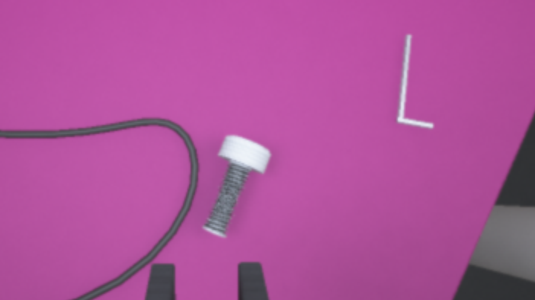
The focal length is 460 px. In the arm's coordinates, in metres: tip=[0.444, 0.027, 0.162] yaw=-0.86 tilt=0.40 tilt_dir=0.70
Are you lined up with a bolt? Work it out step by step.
Bolt: at (240, 166)
Spot straight below the gripper: (205, 247)
Error right in the picture: about 0.022 m
Error up in the picture: about 0.048 m
Picture right, in the arm's axes = (cos(yaw), sin(yaw)) = (cos(-0.86), sin(-0.86)) = (0.652, -0.758)
Picture up, in the arm's axes = (-sin(yaw), cos(yaw)) = (0.758, 0.652)
Move = error right * picture right + error up * picture up = 0.022 * (0.652, -0.758) + 0.048 * (0.758, 0.652) = (0.051, 0.015) m
Target = tip + move = (0.444, 0.027) + (0.051, 0.015) = (0.495, 0.042) m
Distance to move = sqrt(0.051^2 + 0.015^2) = 0.053 m
Lined up (within 0.02 m)? 0.053 >= 0.02, so no
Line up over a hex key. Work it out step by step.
Hex key: at (403, 90)
Spot straight below the gripper: (205, 247)
Error right in the picture: about 0.136 m
Error up in the picture: about 0.099 m
Picture right, in the arm's axes = (cos(yaw), sin(yaw)) = (cos(-0.86), sin(-0.86)) = (0.652, -0.758)
Picture up, in the arm's axes = (-sin(yaw), cos(yaw)) = (0.758, 0.652)
Move = error right * picture right + error up * picture up = 0.136 * (0.652, -0.758) + 0.099 * (0.758, 0.652) = (0.164, -0.039) m
Target = tip + move = (0.444, 0.027) + (0.164, -0.039) = (0.608, -0.012) m
Distance to move = sqrt(0.164^2 + (-0.039)^2) = 0.169 m
Lined up before moving (within 0.02 m)? 0.169 >= 0.02, so no
